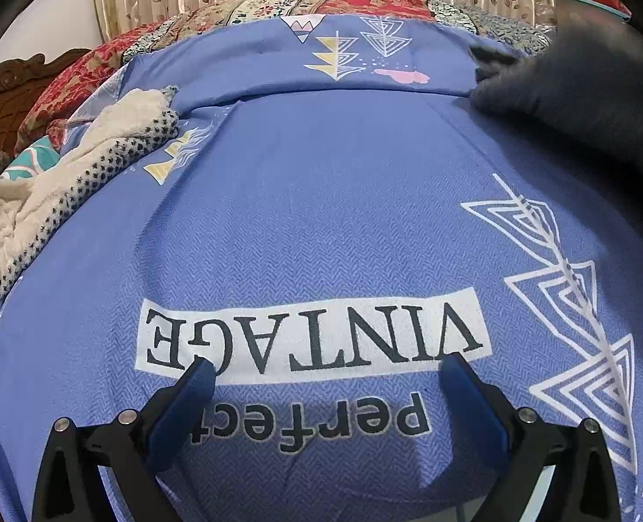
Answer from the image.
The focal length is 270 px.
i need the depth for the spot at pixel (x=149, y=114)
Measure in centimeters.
29.6 cm.
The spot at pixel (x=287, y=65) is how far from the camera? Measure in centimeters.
36.2 cm.
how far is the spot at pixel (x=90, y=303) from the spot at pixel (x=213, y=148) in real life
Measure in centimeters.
18.9 cm.
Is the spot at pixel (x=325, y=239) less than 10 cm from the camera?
No.
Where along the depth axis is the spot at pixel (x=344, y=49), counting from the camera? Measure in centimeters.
36.9 cm.
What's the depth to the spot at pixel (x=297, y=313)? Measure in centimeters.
12.1 cm.
